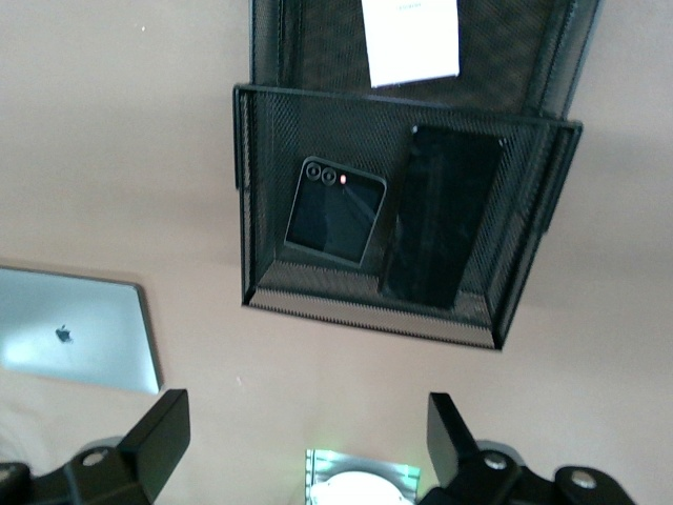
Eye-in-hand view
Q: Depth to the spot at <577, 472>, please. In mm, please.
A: 97
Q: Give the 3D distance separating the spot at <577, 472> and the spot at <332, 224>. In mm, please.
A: 279
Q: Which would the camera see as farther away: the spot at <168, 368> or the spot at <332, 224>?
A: spot at <168, 368>
